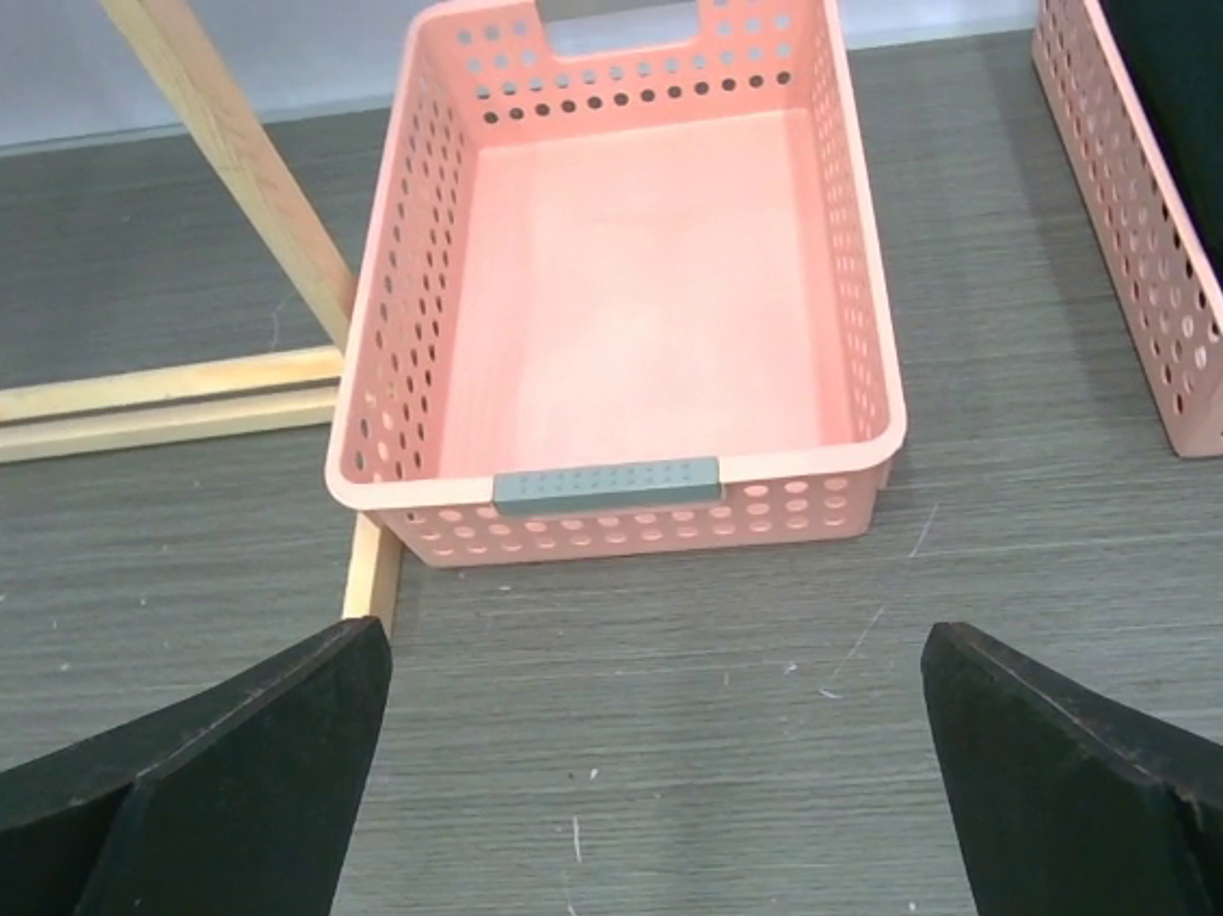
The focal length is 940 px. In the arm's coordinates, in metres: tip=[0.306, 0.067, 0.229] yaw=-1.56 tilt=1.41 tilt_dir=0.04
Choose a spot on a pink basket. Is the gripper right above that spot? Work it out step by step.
Pink basket: at (623, 372)
Spot straight below the gripper: (751, 887)
Error right in the picture ~ -0.048 m
Error up in the picture ~ 0.233 m
Picture right, in the arm's axes = (cos(yaw), sin(yaw)) = (cos(-1.56), sin(-1.56)) = (0.011, -1.000)
Picture up, in the arm's axes = (-sin(yaw), cos(yaw)) = (1.000, 0.011)
Move = error right * picture right + error up * picture up = -0.048 * (0.011, -1.000) + 0.233 * (1.000, 0.011) = (0.232, 0.051) m
Goal = tip + move = (0.306, 0.067) + (0.232, 0.051) = (0.538, 0.118) m
Length of the move = sqrt(0.232**2 + 0.051**2) = 0.238 m
Lined up (within 0.02 m)? 0.238 >= 0.02, so no
